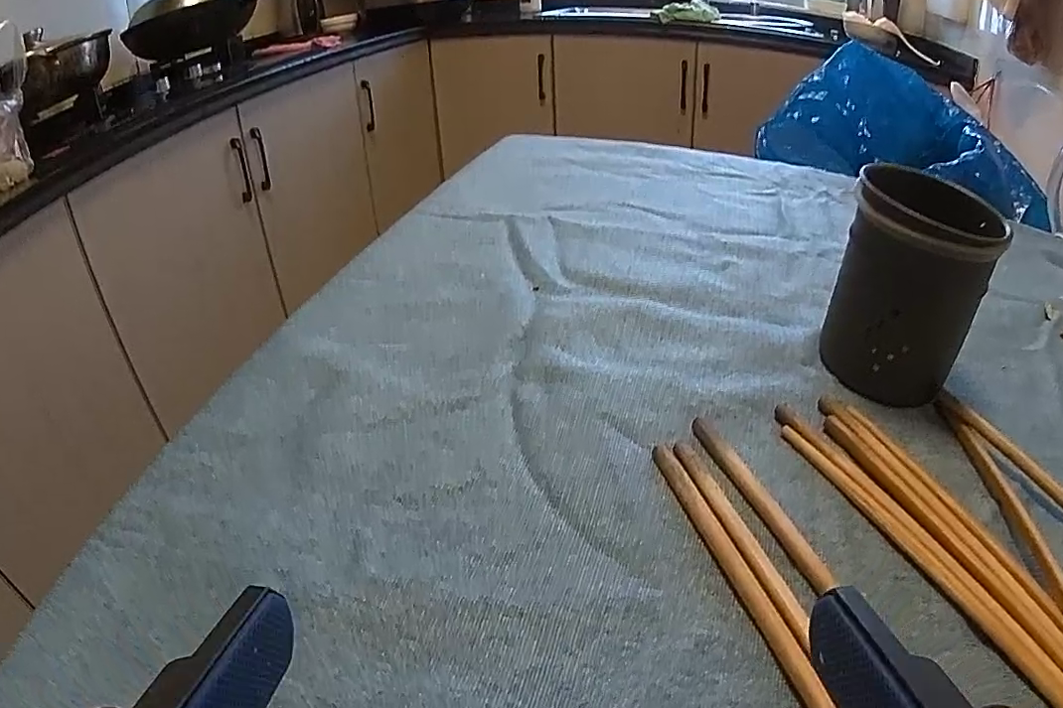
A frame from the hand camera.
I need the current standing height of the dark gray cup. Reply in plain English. The dark gray cup stands 3.9 inches high.
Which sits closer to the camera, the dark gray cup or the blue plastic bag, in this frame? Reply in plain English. Of the dark gray cup and the blue plastic bag, the one in front from the camera's view is the dark gray cup.
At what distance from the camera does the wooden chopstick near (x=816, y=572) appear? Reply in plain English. The distance between the camera and the wooden chopstick near (x=816, y=572) comes out to 7.9 inches.
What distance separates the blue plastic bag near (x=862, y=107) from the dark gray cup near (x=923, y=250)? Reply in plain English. The actual distance between the blue plastic bag near (x=862, y=107) and the dark gray cup near (x=923, y=250) is close to 26.4 inches.
